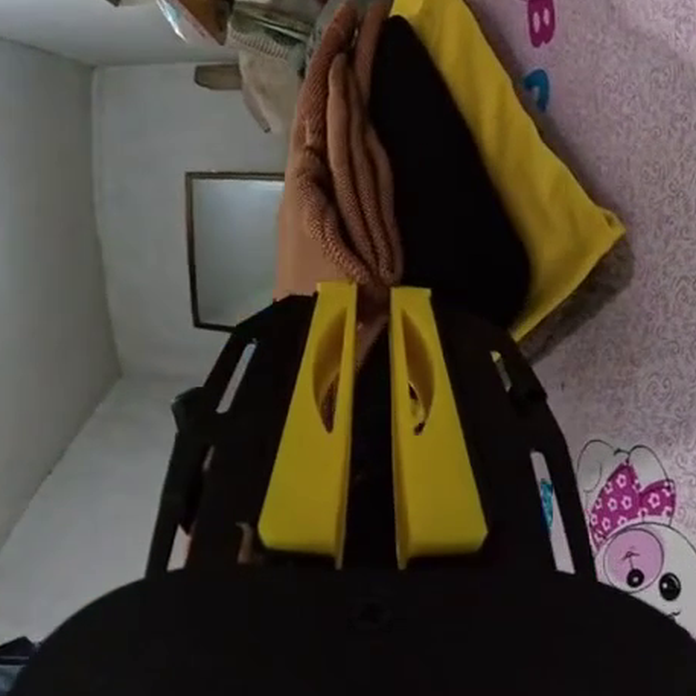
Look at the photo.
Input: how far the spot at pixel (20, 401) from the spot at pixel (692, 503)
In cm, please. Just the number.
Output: 491.7
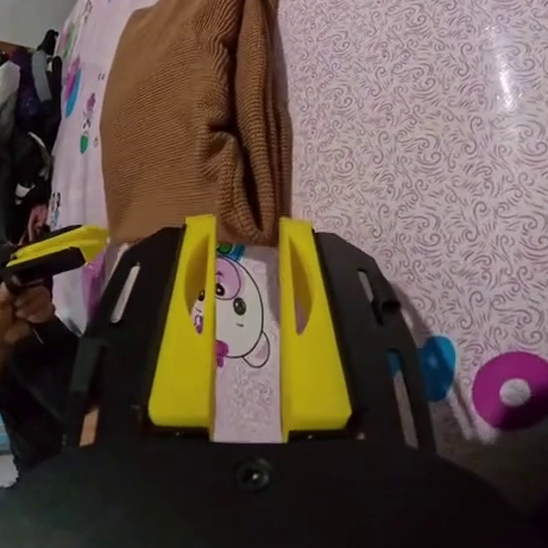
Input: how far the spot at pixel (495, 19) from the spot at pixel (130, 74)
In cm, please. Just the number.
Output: 37.4
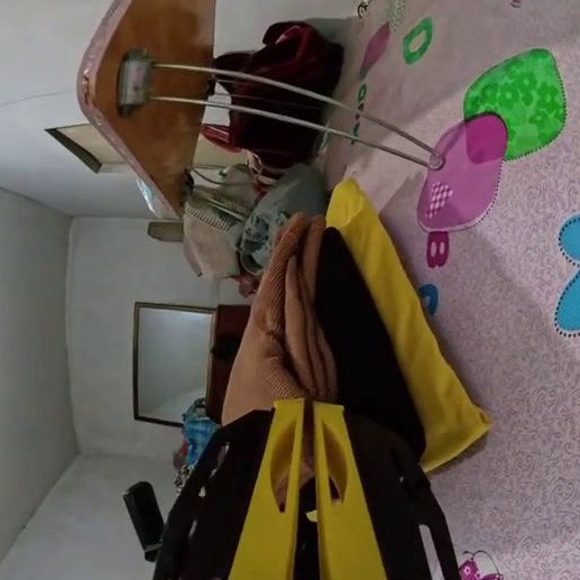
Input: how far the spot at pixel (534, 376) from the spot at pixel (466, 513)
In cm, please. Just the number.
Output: 15.8
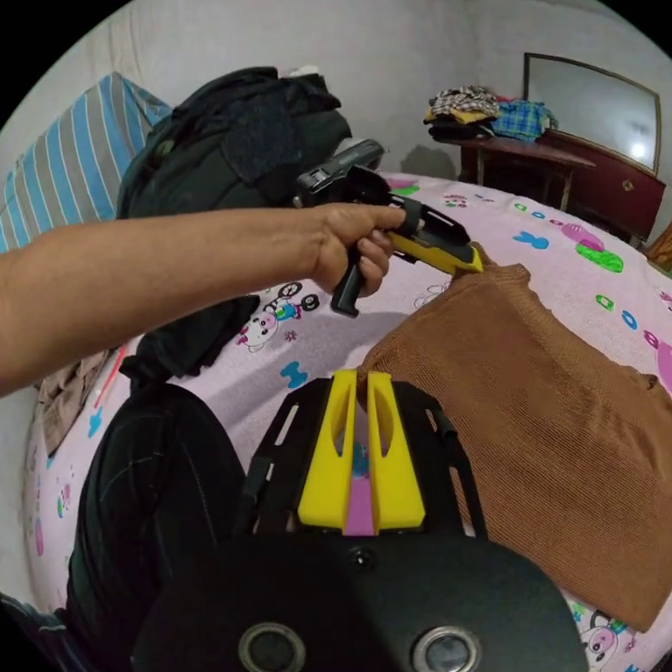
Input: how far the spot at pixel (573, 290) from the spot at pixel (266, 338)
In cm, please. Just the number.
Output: 62.5
